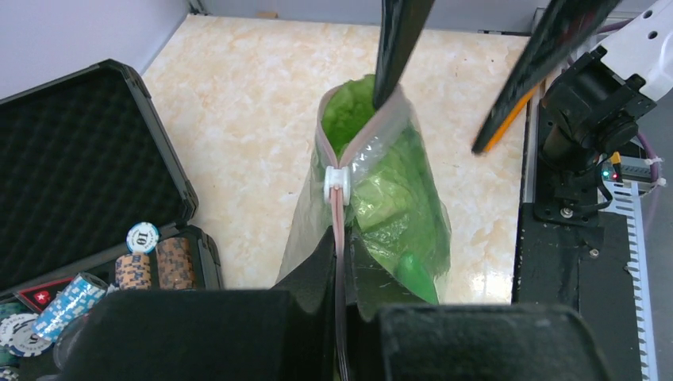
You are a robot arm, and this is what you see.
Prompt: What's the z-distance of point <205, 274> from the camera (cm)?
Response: 39.7cm.

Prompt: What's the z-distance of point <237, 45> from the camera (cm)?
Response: 68.3cm.

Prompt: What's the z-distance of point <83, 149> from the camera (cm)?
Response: 42.5cm.

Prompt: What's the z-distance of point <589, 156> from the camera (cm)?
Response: 39.7cm.

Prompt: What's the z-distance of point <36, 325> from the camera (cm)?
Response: 36.7cm.

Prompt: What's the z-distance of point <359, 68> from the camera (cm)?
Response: 59.8cm.

